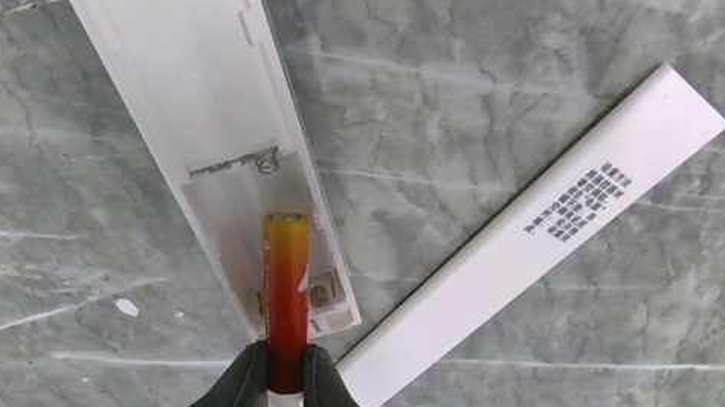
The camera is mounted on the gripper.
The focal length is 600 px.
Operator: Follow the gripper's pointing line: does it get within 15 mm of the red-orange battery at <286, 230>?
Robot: no
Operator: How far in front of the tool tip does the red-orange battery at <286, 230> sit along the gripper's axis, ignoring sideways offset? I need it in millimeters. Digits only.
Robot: 8
